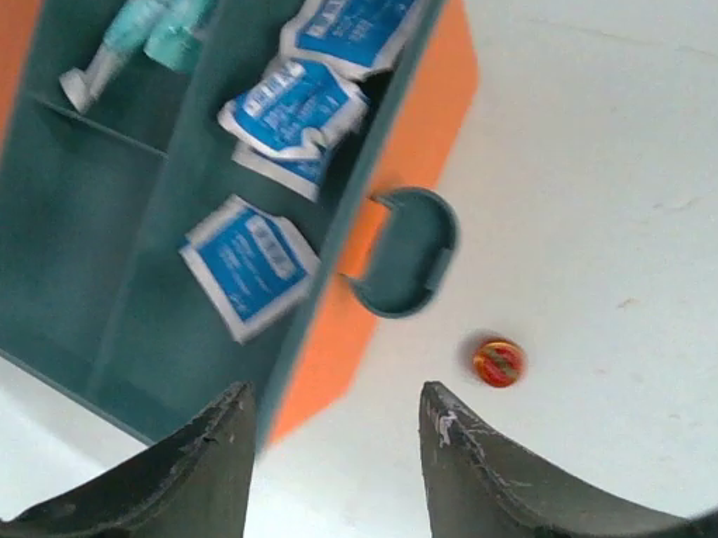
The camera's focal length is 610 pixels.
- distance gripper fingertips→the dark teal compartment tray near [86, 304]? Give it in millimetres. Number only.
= 172
